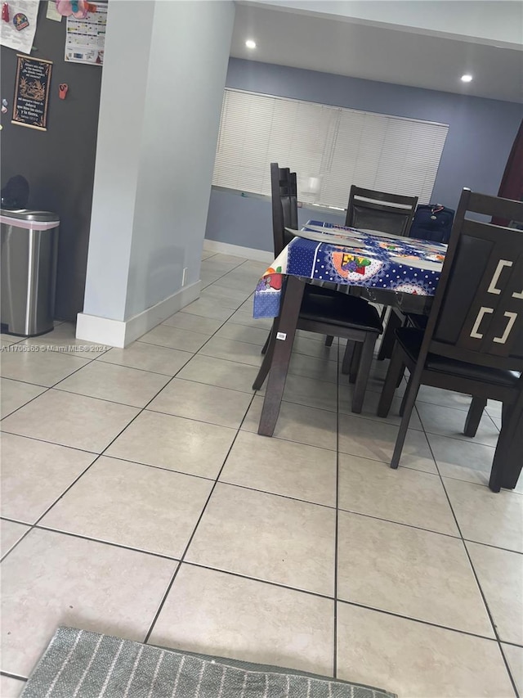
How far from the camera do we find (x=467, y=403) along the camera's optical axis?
2.77 metres

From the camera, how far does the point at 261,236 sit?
20.7 ft

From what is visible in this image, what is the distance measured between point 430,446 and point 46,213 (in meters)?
2.10

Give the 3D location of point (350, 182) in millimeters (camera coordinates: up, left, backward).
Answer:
(2040, -1095, -6105)

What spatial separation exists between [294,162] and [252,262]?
4.32 ft

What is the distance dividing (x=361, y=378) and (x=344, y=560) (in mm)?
1012

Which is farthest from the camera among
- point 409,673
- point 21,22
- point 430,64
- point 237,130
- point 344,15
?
point 237,130

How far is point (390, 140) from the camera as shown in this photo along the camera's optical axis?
587 cm

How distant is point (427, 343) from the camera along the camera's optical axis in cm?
177

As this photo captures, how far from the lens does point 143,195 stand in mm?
2502

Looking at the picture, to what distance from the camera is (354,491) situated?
172 centimetres

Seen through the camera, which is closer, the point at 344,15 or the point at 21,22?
the point at 21,22

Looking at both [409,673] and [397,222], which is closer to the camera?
[409,673]

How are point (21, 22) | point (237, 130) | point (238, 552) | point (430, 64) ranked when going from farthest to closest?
point (237, 130), point (430, 64), point (21, 22), point (238, 552)

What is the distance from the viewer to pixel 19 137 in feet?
8.46

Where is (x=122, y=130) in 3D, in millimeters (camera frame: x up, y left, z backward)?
(1027, 652, -2350)

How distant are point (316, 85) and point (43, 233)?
452 centimetres

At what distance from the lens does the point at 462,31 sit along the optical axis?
3.26 metres

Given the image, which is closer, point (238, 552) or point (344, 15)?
point (238, 552)

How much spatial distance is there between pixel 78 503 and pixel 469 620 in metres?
1.08

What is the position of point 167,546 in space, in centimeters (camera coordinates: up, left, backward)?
(-52, 25, -132)

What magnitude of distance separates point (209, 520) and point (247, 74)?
5786 mm

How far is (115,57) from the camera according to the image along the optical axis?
7.48ft
